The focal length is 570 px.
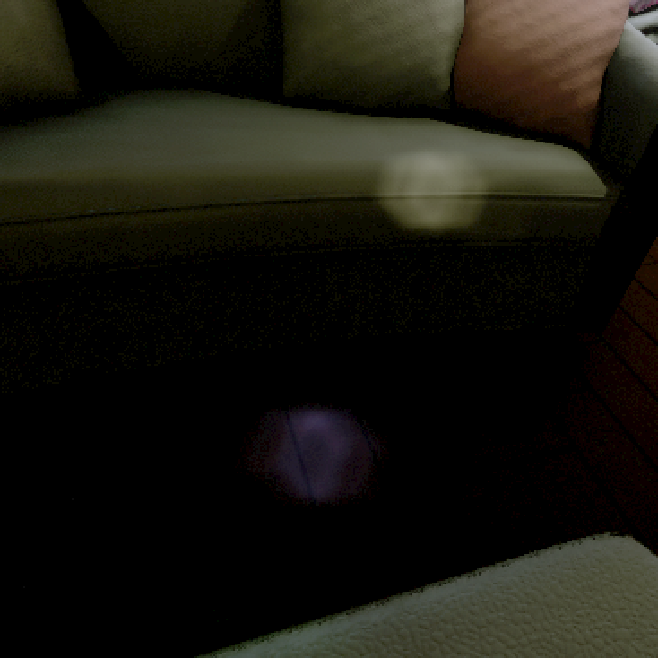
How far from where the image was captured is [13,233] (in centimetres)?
91

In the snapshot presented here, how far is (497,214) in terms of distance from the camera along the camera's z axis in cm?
109

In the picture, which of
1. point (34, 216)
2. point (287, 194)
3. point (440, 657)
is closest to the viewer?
point (440, 657)

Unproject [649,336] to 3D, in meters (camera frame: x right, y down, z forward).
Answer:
(0.88, 0.02, 1.49)

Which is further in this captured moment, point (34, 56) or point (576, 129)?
point (576, 129)

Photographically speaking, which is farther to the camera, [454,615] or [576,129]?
[576,129]

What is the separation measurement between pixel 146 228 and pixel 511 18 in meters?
0.88

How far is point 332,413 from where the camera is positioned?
1.24m

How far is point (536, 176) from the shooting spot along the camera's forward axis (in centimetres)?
111

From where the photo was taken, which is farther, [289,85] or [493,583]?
[289,85]

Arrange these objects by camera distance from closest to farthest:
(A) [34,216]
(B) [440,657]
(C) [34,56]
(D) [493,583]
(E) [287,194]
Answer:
(B) [440,657] → (D) [493,583] → (A) [34,216] → (E) [287,194] → (C) [34,56]

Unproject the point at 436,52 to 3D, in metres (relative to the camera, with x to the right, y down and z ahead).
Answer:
(0.24, -0.60, 1.21)

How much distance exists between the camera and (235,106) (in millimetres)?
1234

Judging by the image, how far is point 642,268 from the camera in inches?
68.5

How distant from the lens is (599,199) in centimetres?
110

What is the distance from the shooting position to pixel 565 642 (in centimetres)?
55

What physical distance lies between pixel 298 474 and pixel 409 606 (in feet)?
1.84

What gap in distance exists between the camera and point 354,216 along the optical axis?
1043mm

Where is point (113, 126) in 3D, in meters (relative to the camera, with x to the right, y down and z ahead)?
(-0.40, -0.39, 1.12)

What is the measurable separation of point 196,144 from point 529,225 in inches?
26.2

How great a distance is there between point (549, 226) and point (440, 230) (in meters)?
0.23

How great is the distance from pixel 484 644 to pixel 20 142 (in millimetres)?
1049

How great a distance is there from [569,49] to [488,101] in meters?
0.19
